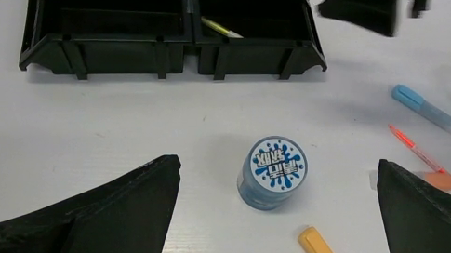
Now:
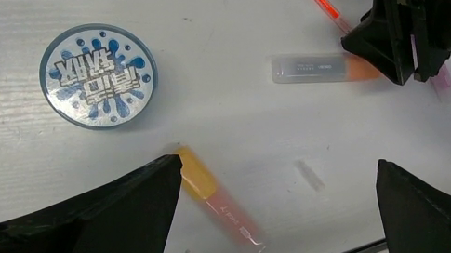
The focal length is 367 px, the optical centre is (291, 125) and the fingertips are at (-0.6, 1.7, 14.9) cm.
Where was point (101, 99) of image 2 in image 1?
[277, 176]
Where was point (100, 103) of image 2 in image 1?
[276, 178]
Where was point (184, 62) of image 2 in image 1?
[312, 171]
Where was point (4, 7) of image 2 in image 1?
[217, 136]
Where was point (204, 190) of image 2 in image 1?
out of view
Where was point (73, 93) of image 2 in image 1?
[263, 171]
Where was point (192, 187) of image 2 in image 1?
out of view
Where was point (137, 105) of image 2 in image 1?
[295, 182]
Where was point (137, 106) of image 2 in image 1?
[295, 182]
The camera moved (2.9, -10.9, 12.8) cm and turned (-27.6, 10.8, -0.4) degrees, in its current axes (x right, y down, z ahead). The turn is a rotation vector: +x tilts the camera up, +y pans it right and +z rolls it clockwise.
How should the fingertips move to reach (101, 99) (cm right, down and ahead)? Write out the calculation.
In image 1: (277, 176)
Lens distortion: small
With the camera's turn undone = (277, 176) rotated by (27.6, -10.8, 0.4) degrees = (203, -8)
Parallax in y = -8 - 99 = -107 px
Pixels from centre = -8 - 125 = -133 px
Depth = (focal length * move down - pixels from centre * move ahead) / parallax = (367 * (-10.9) - (-133) * 12.8) / (-107) = (-4000.3 - (-1702.4)) / (-107) = -2297.9 / (-107) = 21.5 cm
Right of the camera = (x - centre x) * depth / focal length = (101 - 291) * 21.5 / 367 = -11.1 cm
Down from the camera = (y - centre y) * depth / focal length = (99 - 125) * 21.5 / 367 = -1.5 cm
Offset = (right, down, depth) - fingertips = (-11.1, -1.5, 21.5) - (-0.6, 1.7, 14.9) = (-10.5, -3.2, 6.6) cm
Would the fingertips close on that exact spot? no
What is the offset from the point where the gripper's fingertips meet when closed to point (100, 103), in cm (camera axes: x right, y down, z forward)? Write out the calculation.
In image 1: (276, 178)
Lens distortion: small
With the camera's turn undone = (276, 178) rotated by (27.6, -10.8, 0.4) degrees = (202, -6)
Parallax in y = -6 - 103 = -109 px
Pixels from centre = -6 - 125 = -131 px
Depth = (focal length * move down - pixels from centre * move ahead) / parallax = (367 * (-10.9) - (-131) * 12.8) / (-109) = (-4000.3 - (-1676.8)) / (-109) = -2323.5 / (-109) = 21.3 cm
Right of the camera = (x - centre x) * depth / focal length = (100 - 291) * 21.3 / 367 = -11.1 cm
Down from the camera = (y - centre y) * depth / focal length = (103 - 125) * 21.3 / 367 = -1.3 cm
Offset = (right, down, depth) - fingertips = (-11.1, -1.3, 21.3) - (-0.6, 1.7, 14.9) = (-10.5, -3.0, 6.4) cm
Would the fingertips close on that exact spot? no
